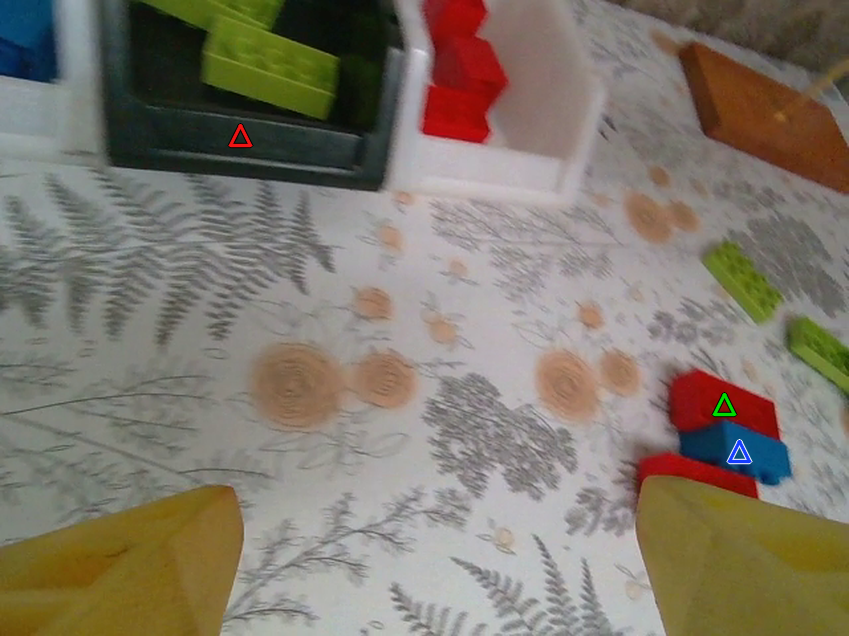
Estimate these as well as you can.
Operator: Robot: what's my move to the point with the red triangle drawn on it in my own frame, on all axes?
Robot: It needs 3.3 inches left, 1.8 inches up and 6.5 inches forward.
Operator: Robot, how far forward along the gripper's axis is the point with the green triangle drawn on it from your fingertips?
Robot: 6.9 inches in the pointing direction.
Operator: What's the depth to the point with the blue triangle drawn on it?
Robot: The point with the blue triangle drawn on it sits about 10.8 inches away.
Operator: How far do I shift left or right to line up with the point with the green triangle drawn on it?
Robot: About 6.6 inches right.
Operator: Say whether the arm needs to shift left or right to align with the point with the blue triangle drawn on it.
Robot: Easy: right.
